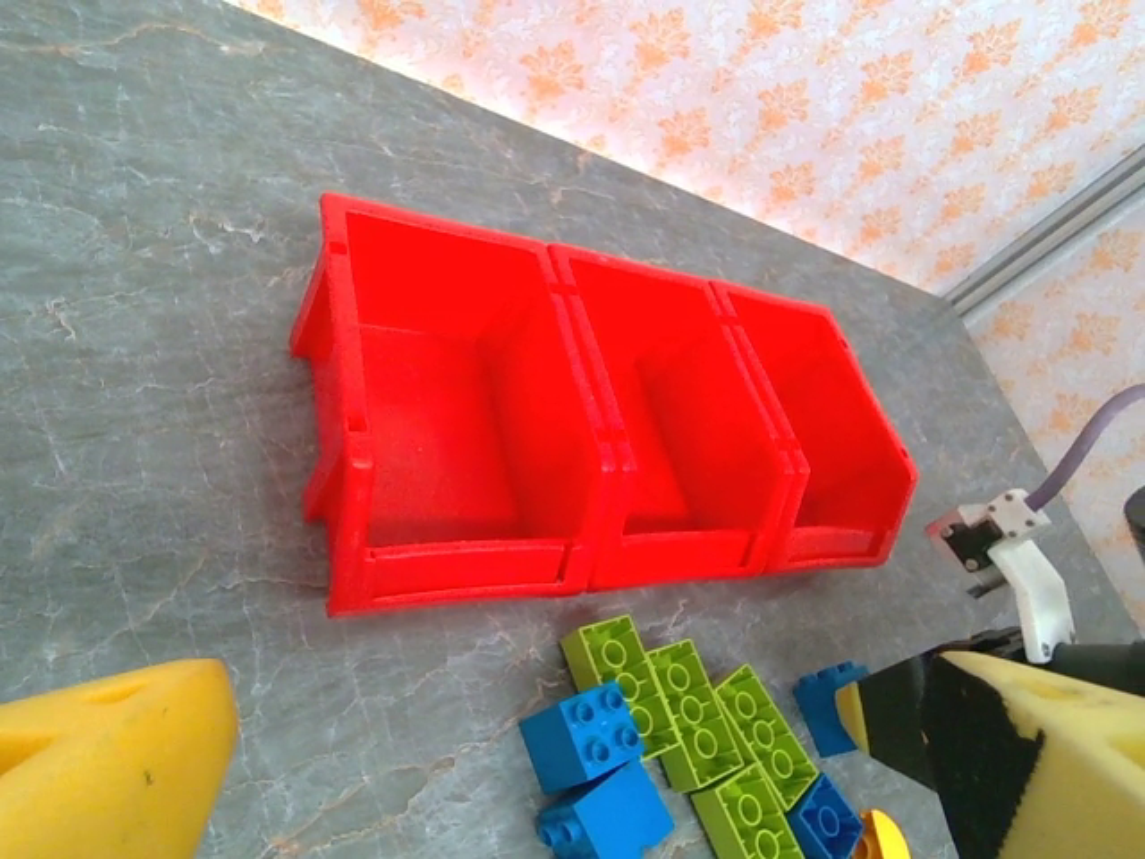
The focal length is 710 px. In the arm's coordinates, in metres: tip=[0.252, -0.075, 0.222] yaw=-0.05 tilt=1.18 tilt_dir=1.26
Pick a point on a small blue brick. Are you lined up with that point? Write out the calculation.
Small blue brick: at (825, 824)
Spot straight below the gripper: (254, 856)
Error right in the image ≈ 0.263 m
Error up in the image ≈ 0.028 m
Image right, in the arm's axes = (cos(yaw), sin(yaw)) = (cos(-0.05), sin(-0.05)) = (0.999, -0.050)
Image up, in the arm's axes = (-sin(yaw), cos(yaw)) = (0.050, 0.999)
Move = error right × image right + error up × image up = 0.263 × (0.999, -0.050) + 0.028 × (0.050, 0.999) = (0.264, 0.015) m
Goal = tip + move = (0.252, -0.075) + (0.264, 0.015) = (0.516, -0.060) m
Distance to move = √(0.264² + 0.015²) = 0.264 m
Lined up (within 0.02 m)? 0.264 ≥ 0.02, so no
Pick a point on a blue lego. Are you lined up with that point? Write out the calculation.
Blue lego: at (582, 738)
Spot straight below the gripper: (254, 856)
Error right in the image ≈ 0.110 m
Error up in the image ≈ 0.046 m
Image right, in the arm's axes = (cos(yaw), sin(yaw)) = (cos(-0.05), sin(-0.05)) = (0.999, -0.050)
Image up, in the arm's axes = (-sin(yaw), cos(yaw)) = (0.050, 0.999)
Move = error right × image right + error up × image up = 0.110 × (0.999, -0.050) + 0.046 × (0.050, 0.999) = (0.112, 0.040) m
Goal = tip + move = (0.252, -0.075) + (0.112, 0.040) = (0.364, -0.035) m
Distance to move = √(0.112² + 0.040²) = 0.119 m
Lined up (within 0.02 m)? 0.119 ≥ 0.02, so no
